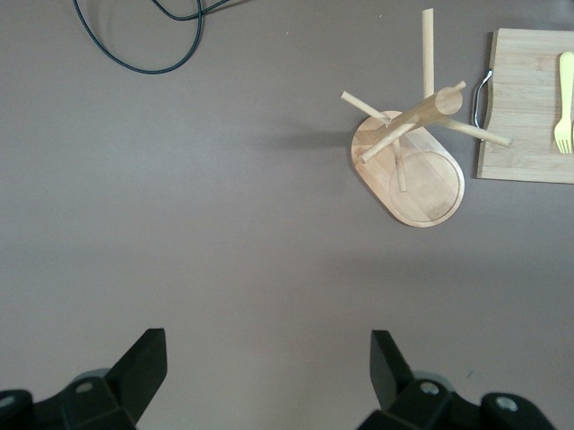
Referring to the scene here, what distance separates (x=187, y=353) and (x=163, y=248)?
0.660ft

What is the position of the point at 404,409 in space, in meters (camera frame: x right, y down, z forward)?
(0.032, 0.053, 0.095)

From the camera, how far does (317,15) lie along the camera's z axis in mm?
570

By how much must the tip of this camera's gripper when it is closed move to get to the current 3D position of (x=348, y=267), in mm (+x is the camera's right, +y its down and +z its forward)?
(114, 24, 453)

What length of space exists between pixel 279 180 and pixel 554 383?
623mm

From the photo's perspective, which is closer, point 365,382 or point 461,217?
point 461,217

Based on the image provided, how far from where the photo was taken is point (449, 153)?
59.0 cm

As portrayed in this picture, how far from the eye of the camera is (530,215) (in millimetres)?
598

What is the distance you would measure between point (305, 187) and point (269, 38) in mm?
256

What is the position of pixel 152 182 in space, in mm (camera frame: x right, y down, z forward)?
(-240, -64, 608)

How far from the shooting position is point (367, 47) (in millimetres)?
574

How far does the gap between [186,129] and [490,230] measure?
555 millimetres

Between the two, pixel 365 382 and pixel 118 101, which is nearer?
pixel 118 101

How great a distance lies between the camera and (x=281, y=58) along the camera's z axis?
1.901 feet

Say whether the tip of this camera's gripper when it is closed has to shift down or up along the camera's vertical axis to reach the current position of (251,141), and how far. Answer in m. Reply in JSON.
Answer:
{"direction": "up", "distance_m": 0.194}

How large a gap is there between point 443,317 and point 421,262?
0.360ft

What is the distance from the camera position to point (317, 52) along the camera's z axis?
0.577 meters

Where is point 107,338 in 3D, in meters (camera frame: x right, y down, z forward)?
(-0.341, 0.223, 0.643)

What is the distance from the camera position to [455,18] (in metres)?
0.564

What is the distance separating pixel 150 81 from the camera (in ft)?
1.932

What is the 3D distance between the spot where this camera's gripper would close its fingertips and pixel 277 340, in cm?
49.8

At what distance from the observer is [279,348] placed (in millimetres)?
637

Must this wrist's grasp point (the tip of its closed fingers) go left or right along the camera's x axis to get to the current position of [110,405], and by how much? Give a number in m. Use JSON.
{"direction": "left", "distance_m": 0.039}

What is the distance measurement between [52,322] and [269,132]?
535 mm
